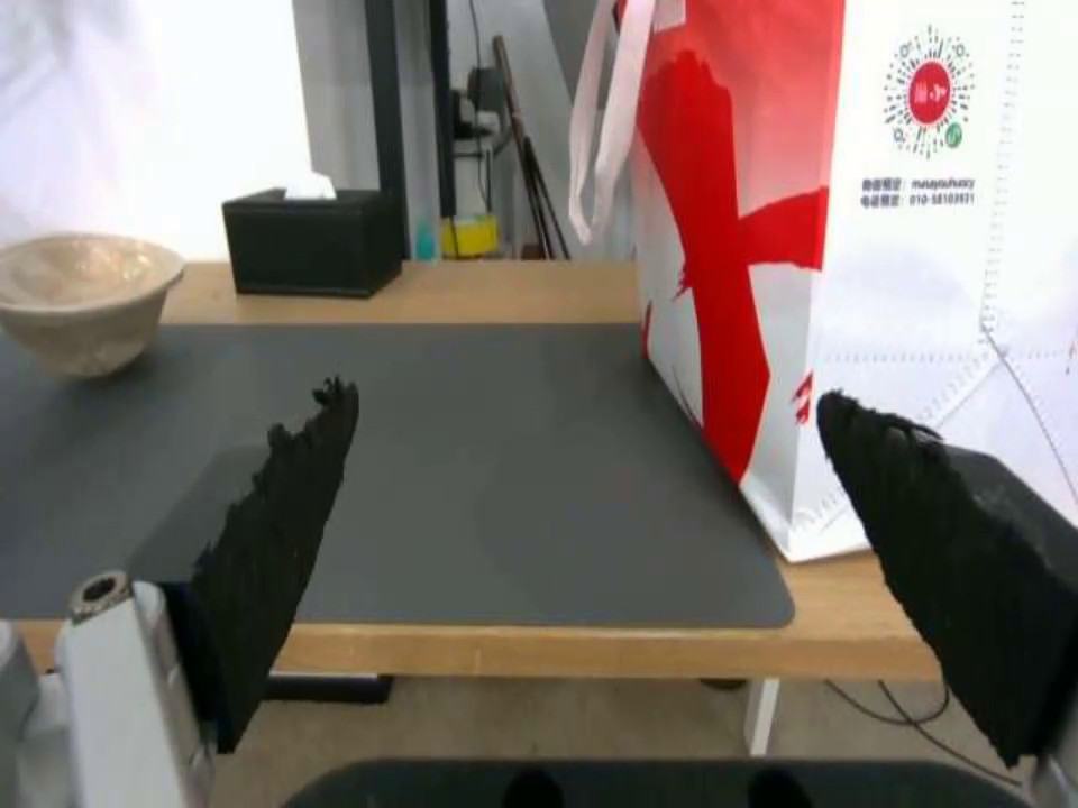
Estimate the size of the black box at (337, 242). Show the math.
Actual size ≈ 23.3 cm
Endpoints: (228, 241), (403, 244)
Apparent size = sqrt((403 - 228)^2 + (244 - 241)^2) = 175 px
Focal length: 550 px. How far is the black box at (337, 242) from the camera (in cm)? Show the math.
Depth = focal length * actual size / apparent size = 550 * 23.3 / 175 = 73.2 cm
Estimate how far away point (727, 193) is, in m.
0.309
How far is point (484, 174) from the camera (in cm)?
195.6
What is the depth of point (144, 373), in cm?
55.1
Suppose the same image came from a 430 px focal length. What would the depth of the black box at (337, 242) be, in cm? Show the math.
Depth = focal length * actual size / apparent size = 430 * 23.3 / 175 = 57.3 cm
